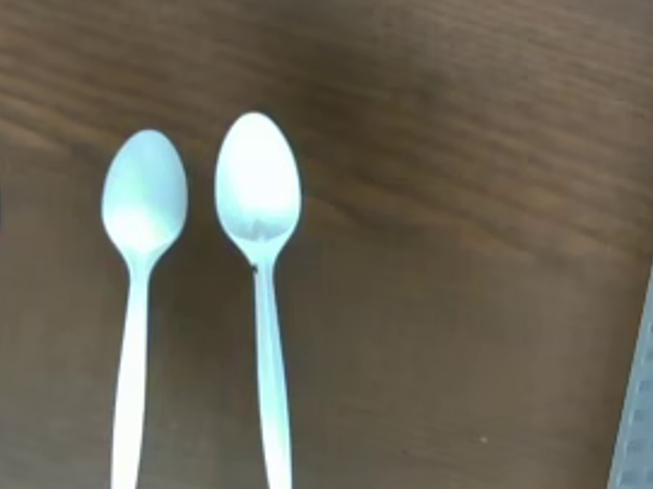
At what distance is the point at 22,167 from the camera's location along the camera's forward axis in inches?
13.42

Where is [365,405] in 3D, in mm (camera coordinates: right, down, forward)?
(16, 70, 338)

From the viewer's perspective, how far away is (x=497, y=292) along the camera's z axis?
36.5 centimetres

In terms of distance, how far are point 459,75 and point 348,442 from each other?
18.4 centimetres

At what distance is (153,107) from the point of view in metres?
0.361

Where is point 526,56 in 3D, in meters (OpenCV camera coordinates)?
(0.095, -0.091, 0.404)

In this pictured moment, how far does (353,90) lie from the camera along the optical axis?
382 mm

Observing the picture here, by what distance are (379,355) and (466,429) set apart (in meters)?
0.049

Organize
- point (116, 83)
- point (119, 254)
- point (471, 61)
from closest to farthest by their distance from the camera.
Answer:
point (119, 254) < point (116, 83) < point (471, 61)

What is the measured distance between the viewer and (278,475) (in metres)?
0.322

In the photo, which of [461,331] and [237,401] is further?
[461,331]

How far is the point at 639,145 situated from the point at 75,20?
27.6cm

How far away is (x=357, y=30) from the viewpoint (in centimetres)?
39.2

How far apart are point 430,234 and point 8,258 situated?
189 millimetres

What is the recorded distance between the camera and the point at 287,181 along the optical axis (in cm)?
35.0

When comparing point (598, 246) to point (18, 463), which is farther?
point (598, 246)

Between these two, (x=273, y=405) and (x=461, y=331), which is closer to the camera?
(x=273, y=405)

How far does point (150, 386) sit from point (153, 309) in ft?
0.110

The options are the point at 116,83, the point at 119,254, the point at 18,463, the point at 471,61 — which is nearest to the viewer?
the point at 18,463

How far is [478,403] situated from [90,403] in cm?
16.7

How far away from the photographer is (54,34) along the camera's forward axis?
1.189ft

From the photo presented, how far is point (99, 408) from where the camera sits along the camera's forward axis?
31.6cm

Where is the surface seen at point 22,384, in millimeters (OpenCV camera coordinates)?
(-128, 59, 313)
